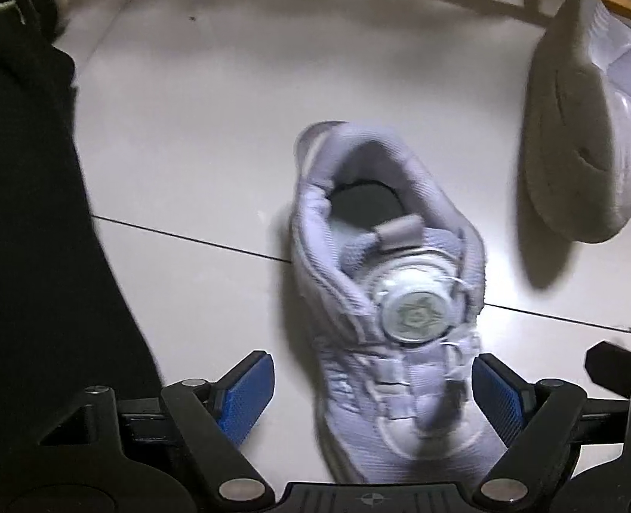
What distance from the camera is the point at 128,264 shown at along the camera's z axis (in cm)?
27.6

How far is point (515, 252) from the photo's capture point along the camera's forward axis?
0.256 meters

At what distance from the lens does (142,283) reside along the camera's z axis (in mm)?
270

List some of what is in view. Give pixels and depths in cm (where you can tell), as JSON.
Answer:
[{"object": "floor", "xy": [208, 113], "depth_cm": 30.8}, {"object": "lilac dial-lace sneaker", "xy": [392, 292]}]

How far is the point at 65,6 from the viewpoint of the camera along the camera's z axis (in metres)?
0.349

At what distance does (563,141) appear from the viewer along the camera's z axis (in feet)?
0.699

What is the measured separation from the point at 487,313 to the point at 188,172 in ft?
0.698

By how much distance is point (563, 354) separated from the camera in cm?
23.3

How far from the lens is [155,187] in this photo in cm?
29.2

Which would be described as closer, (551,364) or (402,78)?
(551,364)

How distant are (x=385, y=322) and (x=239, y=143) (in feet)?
0.615

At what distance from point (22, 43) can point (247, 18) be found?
18.9 centimetres

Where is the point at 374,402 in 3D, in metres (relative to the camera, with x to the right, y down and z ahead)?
(0.022, 0.057, 0.167)

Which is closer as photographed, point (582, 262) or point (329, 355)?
point (329, 355)

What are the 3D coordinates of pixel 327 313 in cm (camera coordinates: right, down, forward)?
(0.4, 2.2, 16.9)

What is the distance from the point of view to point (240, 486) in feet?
0.208

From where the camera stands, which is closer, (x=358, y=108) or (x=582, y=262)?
(x=582, y=262)

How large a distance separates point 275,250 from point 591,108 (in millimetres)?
197
